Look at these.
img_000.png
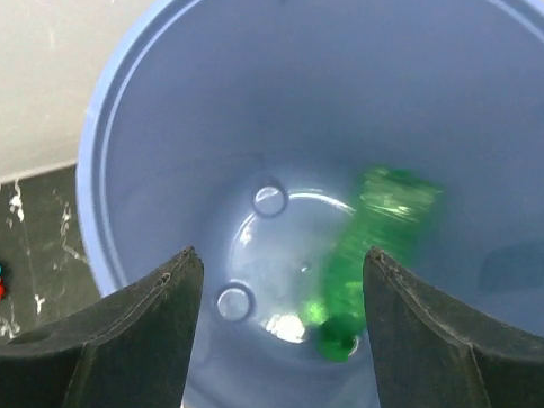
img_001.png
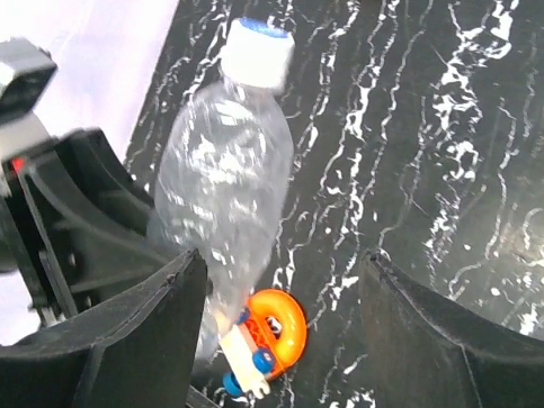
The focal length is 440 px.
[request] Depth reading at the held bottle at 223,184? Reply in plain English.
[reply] 9.0 inches from the camera.
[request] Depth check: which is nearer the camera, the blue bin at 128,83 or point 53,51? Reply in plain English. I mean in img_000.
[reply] The closer one is the blue bin at 128,83.
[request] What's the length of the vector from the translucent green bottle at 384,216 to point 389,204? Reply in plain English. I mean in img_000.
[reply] Somewhere around 0.4 inches.
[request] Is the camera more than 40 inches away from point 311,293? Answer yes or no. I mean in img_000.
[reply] no
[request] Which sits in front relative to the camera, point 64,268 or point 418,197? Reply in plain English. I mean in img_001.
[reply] The nearer one is point 64,268.
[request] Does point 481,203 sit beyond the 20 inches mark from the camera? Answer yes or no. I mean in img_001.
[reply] no
